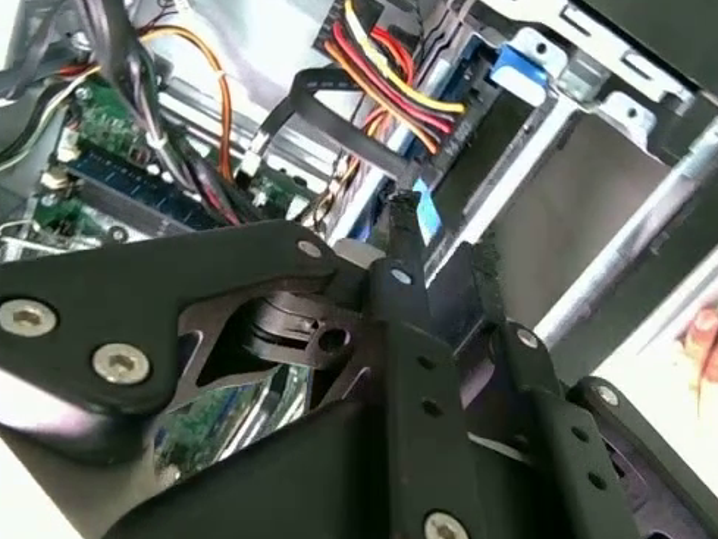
Between pixel [392, 278] and pixel [147, 388], the more distant from the lens is pixel [392, 278].
From the viewpoint of this photo, pixel [590, 320] is 19.6 cm away.
The distance between the camera and pixel [558, 386] comes out to 11.0 cm.
Pixel [592, 44] appears at a camera distance of 16.1 cm.
The depth of pixel [516, 436] is 9.5 cm.
The straight-line distance between pixel [558, 386] and pixel [147, 388] is 7.7 cm.
Along the camera's viewing axis, pixel [3, 231] is 34.2 cm out.
